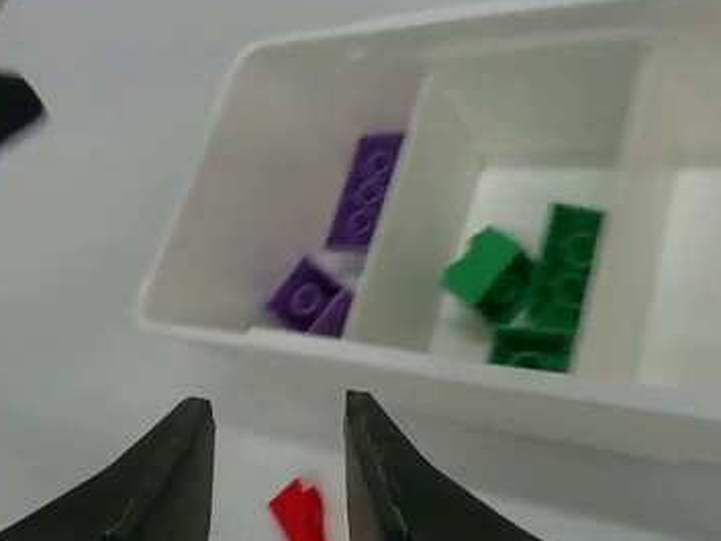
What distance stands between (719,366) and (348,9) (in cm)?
30.7

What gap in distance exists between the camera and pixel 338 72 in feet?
1.175

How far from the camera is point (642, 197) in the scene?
292 mm

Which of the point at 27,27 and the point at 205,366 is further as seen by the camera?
the point at 27,27

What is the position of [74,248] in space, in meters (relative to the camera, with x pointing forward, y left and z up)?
(0.526, 0.190, 0.015)

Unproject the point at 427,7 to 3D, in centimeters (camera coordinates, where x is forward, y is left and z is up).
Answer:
(45.8, -3.7, 14.6)

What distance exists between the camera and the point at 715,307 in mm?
304

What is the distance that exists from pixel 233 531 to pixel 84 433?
12.7 cm

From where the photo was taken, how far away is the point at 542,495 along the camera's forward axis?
1.006ft

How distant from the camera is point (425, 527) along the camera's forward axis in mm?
84

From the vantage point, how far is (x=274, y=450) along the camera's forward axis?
37.6 cm

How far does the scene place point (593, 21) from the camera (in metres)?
0.286

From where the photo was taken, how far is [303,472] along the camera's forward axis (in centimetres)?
36.2

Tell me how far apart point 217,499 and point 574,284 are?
0.194m

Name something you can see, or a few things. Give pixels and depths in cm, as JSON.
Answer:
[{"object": "small red lego", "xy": [299, 521], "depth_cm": 33.5}]

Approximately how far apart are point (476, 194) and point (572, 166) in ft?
0.144

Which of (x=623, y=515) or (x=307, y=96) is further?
(x=307, y=96)
